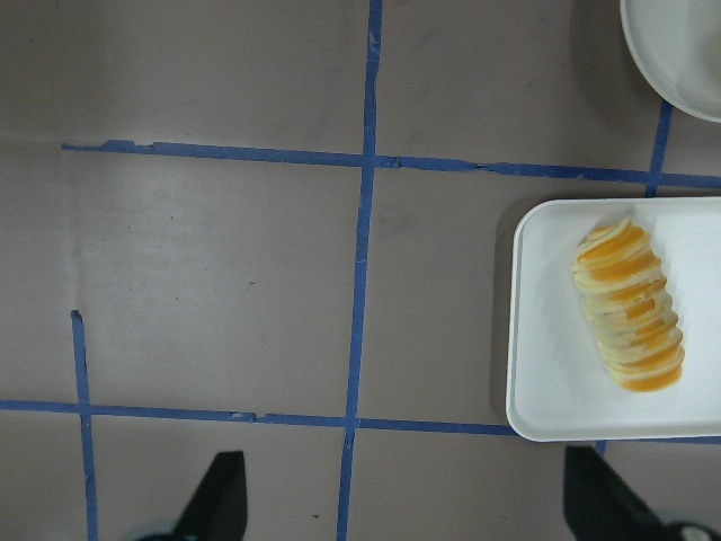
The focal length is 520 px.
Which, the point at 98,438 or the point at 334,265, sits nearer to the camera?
the point at 334,265

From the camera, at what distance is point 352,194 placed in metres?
0.43

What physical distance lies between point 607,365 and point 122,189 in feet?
1.44

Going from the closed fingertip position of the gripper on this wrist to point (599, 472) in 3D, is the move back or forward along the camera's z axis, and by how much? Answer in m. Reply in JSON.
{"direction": "back", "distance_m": 0.032}

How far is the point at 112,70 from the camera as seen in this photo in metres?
0.41

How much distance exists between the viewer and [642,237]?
41.6 centimetres

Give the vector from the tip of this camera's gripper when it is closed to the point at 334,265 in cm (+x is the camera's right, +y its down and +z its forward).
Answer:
(-3.9, -6.1, 28.9)

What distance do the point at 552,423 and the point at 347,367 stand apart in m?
0.20

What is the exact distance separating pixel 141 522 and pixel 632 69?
1.977 feet

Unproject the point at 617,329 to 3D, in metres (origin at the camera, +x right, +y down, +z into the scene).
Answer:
(0.206, 0.051, 0.427)

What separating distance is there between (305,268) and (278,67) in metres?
0.17

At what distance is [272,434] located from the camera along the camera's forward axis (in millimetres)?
487

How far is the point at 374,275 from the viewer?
1.481ft

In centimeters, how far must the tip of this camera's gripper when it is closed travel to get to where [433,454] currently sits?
35.9

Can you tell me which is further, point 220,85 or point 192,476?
point 192,476

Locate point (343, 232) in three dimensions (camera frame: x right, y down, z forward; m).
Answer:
(-0.021, -0.029, 0.442)

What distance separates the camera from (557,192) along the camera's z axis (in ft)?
1.43

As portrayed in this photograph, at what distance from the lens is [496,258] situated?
17.69 inches

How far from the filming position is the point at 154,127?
16.44 inches

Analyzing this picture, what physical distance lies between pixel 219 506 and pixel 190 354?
370mm

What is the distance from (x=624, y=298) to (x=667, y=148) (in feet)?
0.43

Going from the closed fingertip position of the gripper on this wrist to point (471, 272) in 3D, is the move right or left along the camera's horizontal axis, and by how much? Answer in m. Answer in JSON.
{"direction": "right", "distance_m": 0.080}

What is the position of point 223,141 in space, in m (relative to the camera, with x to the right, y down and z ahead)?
(-0.116, -0.102, 0.422)

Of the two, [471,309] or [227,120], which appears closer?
[227,120]

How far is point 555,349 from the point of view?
18.46 inches
